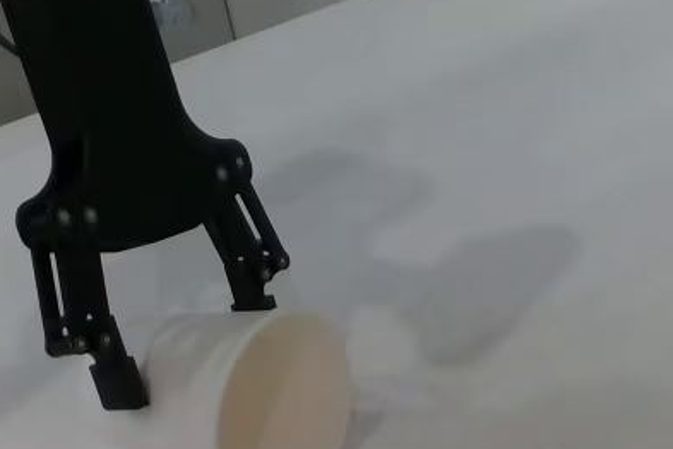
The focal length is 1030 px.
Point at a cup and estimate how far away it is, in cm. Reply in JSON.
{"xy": [245, 417], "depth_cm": 35.1}
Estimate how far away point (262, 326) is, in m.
0.347
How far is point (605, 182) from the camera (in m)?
0.497
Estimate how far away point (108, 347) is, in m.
0.342
